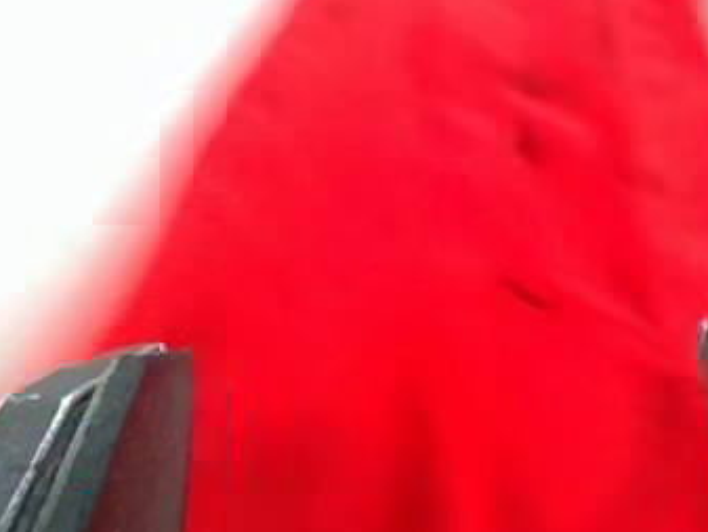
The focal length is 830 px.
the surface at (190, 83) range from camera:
26.4 cm
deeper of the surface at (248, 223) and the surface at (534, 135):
the surface at (534, 135)
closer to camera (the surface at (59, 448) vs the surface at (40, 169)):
the surface at (59, 448)
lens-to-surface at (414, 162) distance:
25.1 cm
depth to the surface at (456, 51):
29.8 cm
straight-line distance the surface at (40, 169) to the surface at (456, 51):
15.0 cm
